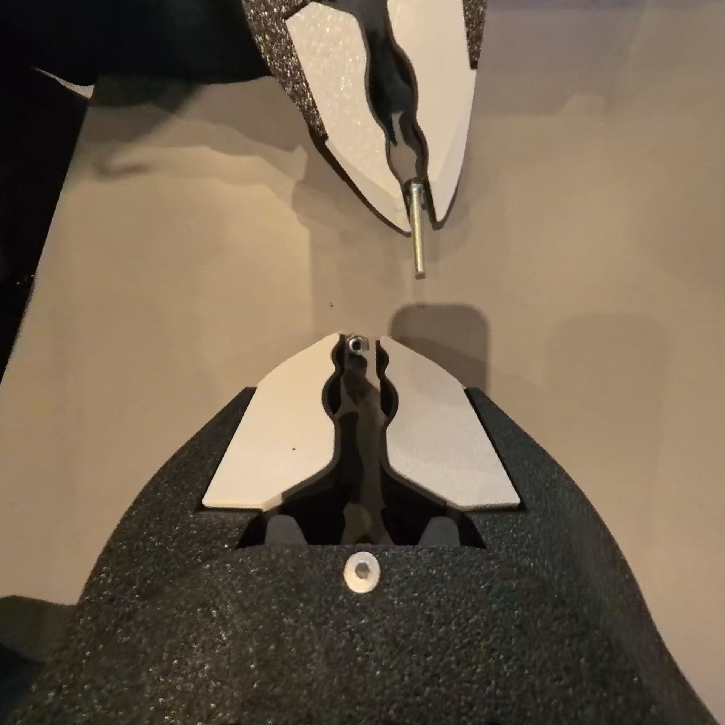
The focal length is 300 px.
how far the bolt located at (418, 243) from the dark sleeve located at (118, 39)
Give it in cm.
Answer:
Around 21.2 centimetres.
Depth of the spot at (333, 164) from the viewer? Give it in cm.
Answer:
Around 17.6 centimetres.
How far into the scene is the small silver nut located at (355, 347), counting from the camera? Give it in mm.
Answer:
Around 154 millimetres.
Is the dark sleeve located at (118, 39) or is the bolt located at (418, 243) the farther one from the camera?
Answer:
The dark sleeve.
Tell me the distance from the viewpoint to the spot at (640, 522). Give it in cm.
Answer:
Around 13.5 centimetres.
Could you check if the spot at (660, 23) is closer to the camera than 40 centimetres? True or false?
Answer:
True.
